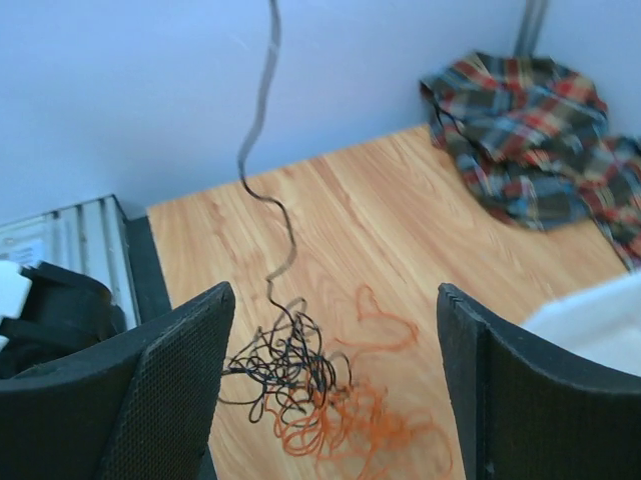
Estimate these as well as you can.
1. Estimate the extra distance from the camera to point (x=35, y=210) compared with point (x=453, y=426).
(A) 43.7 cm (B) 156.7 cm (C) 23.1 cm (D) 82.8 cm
(C) 23.1 cm
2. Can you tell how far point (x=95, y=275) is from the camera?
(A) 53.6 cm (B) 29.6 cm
(A) 53.6 cm
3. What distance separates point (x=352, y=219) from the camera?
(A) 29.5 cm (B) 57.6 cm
(B) 57.6 cm
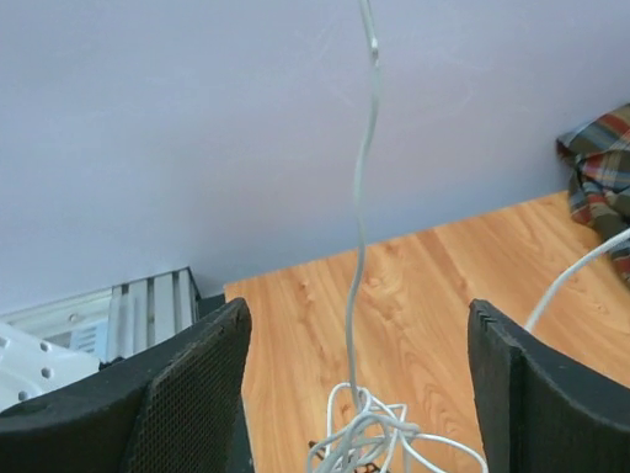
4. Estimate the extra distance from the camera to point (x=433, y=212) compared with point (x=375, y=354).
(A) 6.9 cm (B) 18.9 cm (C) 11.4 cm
(B) 18.9 cm
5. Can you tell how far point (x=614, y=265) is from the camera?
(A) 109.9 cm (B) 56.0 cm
(B) 56.0 cm
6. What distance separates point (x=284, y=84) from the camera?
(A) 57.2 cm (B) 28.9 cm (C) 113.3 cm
(A) 57.2 cm
